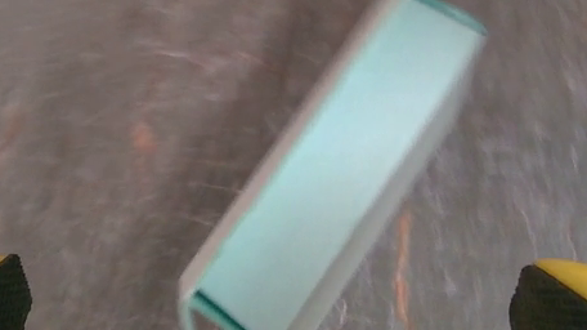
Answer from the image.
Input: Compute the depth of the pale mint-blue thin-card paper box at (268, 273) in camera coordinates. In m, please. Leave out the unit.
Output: 0.178
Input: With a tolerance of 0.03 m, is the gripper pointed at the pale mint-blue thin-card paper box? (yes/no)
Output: No
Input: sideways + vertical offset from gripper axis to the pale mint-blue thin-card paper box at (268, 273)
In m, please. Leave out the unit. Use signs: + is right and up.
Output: (-0.001, -0.063)
